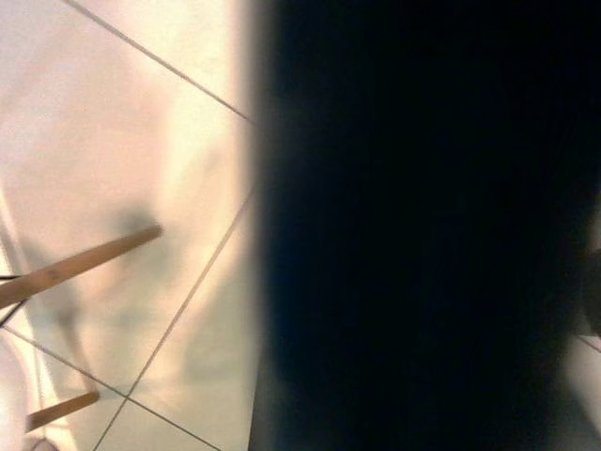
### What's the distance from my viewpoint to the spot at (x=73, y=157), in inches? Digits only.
24.4

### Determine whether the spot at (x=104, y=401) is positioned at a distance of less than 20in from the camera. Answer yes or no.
no

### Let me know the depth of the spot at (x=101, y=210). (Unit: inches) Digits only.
25.5

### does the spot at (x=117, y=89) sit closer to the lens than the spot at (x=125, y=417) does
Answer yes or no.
yes

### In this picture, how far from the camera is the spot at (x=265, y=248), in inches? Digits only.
25.9

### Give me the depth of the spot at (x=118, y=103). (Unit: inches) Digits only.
23.7

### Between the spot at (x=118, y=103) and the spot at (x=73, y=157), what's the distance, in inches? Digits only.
4.6

